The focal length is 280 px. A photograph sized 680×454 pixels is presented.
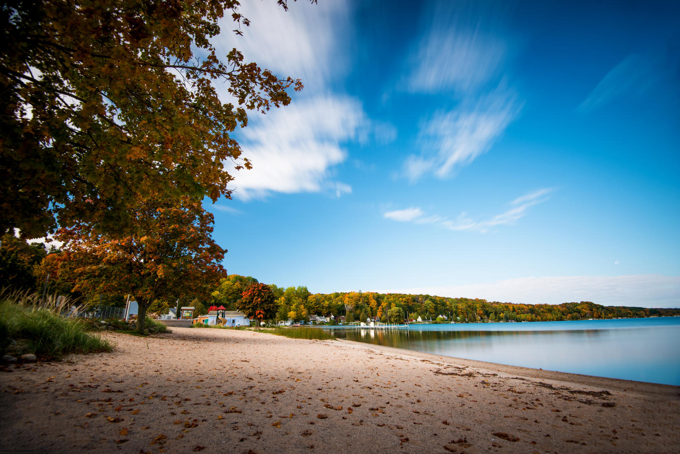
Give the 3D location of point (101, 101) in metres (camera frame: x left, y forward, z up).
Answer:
(3.66, 4.32, 1.92)

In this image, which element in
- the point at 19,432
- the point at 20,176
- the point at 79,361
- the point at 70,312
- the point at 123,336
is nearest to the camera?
the point at 19,432

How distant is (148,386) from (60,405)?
1565mm

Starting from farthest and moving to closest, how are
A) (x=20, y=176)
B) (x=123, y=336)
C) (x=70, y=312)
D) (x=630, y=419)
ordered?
(x=123, y=336) > (x=70, y=312) > (x=630, y=419) > (x=20, y=176)

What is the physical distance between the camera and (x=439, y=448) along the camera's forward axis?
3.52m

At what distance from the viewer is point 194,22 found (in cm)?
529

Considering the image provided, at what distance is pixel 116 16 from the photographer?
10.7 ft

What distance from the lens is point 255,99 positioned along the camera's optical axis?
511 centimetres

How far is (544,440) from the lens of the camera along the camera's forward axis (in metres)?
4.03

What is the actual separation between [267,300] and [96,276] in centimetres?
2231

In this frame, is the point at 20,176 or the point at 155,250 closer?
the point at 20,176

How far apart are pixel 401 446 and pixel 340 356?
407 inches

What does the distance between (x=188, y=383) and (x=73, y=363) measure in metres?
3.17

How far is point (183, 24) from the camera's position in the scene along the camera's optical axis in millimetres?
4570

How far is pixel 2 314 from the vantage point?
6898 mm

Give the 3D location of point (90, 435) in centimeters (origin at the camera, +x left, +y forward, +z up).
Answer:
(282, 317, -236)

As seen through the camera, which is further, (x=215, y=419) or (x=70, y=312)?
(x=70, y=312)

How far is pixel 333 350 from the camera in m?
16.2

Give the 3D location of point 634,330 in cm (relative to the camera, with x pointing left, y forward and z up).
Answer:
(-6395, 6088, -2247)

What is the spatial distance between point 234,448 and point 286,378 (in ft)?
14.4

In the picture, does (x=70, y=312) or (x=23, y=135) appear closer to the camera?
(x=23, y=135)

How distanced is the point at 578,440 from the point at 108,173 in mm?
8420

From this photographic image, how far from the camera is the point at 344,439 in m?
3.62
